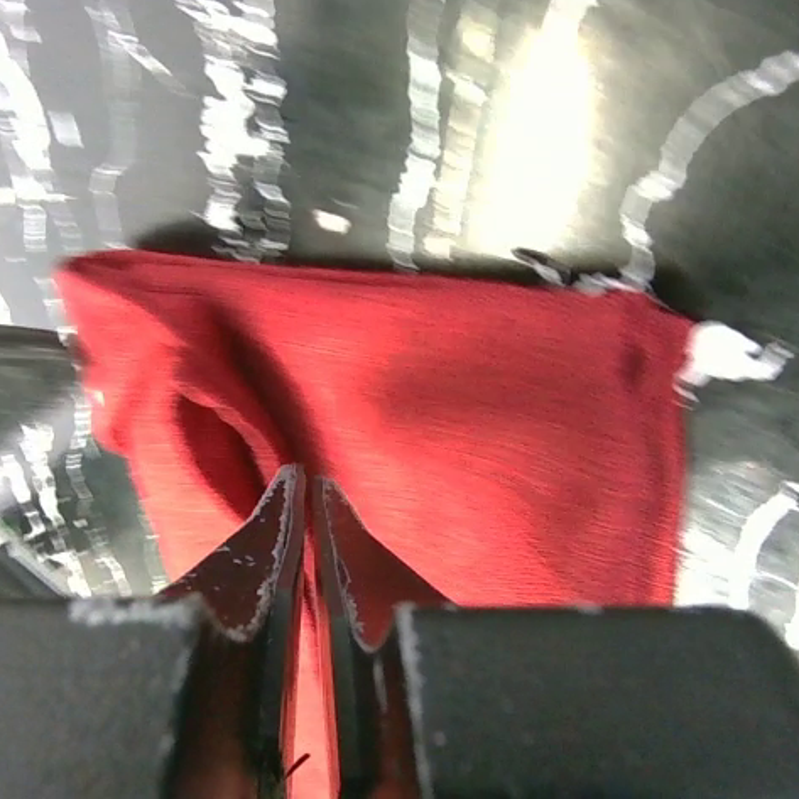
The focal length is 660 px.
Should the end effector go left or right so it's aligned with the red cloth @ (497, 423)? right
